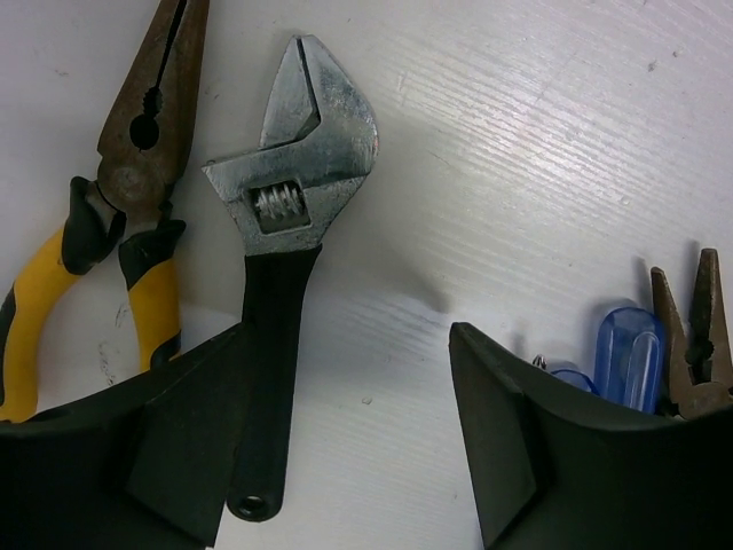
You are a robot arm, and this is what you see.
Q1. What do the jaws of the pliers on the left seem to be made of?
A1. Metal, probably steel.

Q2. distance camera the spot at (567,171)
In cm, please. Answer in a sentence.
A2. The range from the camera to the spot at (567,171) is 13.6 cm.

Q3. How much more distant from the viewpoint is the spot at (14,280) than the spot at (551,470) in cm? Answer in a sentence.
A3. The depth offset of the spot at (14,280) relative to the spot at (551,470) is 7.5 cm.

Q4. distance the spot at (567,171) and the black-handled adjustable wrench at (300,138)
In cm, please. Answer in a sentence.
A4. The spot at (567,171) and the black-handled adjustable wrench at (300,138) sit about 8.1 cm from each other.

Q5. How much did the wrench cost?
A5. I can't tell from a photo.

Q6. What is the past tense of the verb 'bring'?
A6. The past tense of 'bring' is 'brought'.

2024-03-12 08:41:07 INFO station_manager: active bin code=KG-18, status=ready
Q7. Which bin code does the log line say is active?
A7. The active bin code is KG-18.

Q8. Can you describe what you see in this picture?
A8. I see several hand tools, including pliers and an adjustable wrench, lying on a scuffed white surface, with two dark gripper fingers at the bottom of the view.

